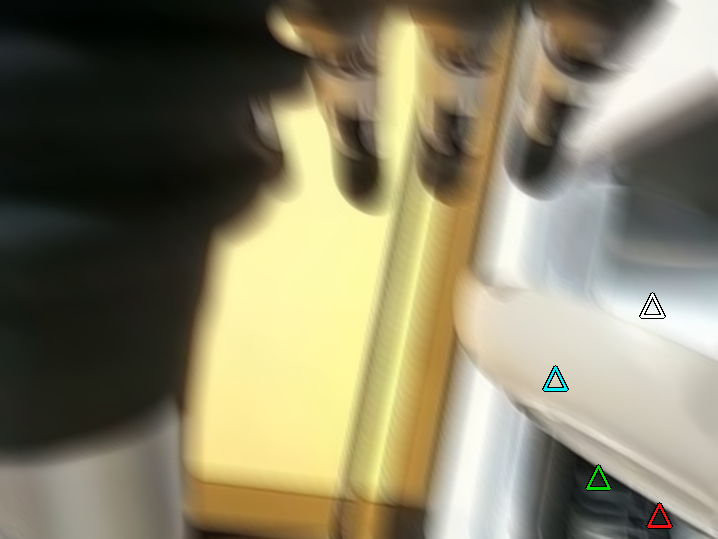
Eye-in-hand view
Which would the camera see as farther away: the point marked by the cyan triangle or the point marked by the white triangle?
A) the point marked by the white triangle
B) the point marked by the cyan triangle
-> A
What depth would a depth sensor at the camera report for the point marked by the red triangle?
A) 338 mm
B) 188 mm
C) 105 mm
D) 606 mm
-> A
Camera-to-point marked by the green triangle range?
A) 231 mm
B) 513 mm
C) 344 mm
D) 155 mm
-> C
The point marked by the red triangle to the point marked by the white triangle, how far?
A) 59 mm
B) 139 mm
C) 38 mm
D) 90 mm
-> B
